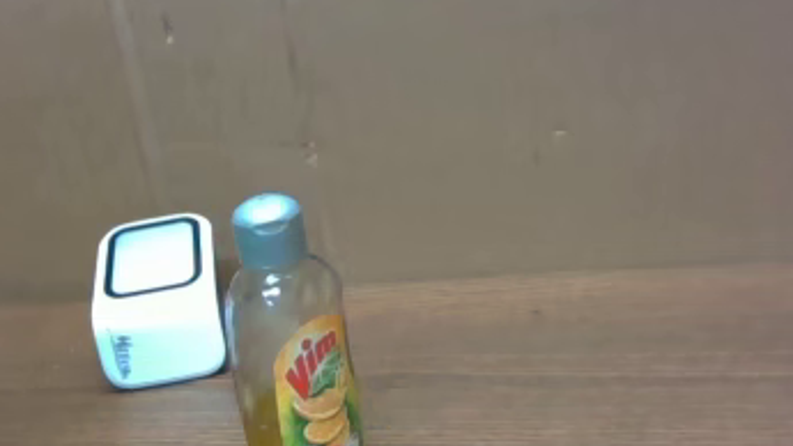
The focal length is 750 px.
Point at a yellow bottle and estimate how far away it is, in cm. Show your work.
Pixel: (283, 302)
Edges: (232, 373), (348, 353)
Size in pixels = √((348 - 232)² + (373 - 353)²) = 118 px
Physical size ≈ 5.5 cm
Distance = focal length × physical size / size in pixels = 750 × 5.5 / 118 = 35.0 cm
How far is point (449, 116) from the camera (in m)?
0.564
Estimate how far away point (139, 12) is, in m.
0.585
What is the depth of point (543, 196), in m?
0.573
